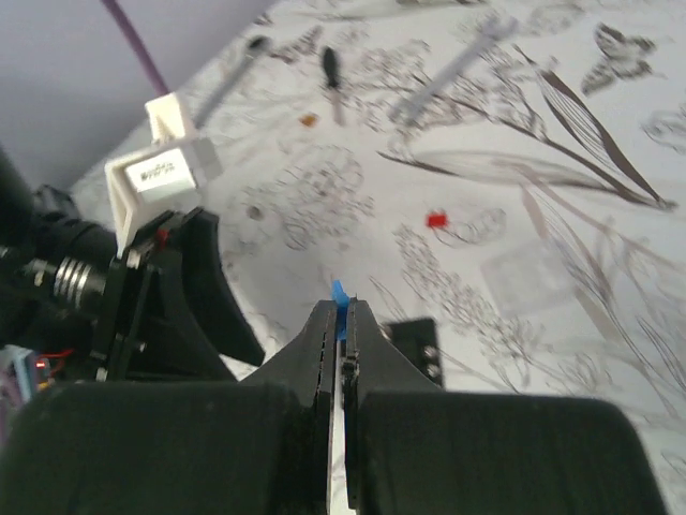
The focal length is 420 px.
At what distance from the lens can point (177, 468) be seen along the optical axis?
30 millimetres

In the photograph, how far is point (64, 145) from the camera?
0.64m

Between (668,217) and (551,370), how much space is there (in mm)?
156

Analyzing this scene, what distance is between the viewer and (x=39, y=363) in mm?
459

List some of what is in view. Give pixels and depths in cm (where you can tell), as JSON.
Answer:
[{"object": "box", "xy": [420, 349], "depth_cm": 34.9}, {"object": "faint clear square", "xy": [525, 277]}, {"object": "tiny blue fuse", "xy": [340, 293]}]

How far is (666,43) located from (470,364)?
0.36m

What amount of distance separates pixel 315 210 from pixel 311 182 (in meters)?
0.04

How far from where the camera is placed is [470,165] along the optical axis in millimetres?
417

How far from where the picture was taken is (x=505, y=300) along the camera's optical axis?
34.6 cm

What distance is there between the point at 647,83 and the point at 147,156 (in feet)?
1.43

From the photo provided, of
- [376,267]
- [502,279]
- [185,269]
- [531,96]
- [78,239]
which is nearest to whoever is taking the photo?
[78,239]

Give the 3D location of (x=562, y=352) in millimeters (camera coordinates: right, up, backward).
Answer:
(162, -69, -314)

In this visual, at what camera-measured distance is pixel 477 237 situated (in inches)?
14.96

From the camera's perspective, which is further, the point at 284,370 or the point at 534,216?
the point at 534,216

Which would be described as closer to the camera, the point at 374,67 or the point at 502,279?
the point at 502,279

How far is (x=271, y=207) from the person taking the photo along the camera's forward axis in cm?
48.7

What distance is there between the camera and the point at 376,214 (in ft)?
1.41

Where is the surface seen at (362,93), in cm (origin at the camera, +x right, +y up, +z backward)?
(2.0, 20.5, -52.0)
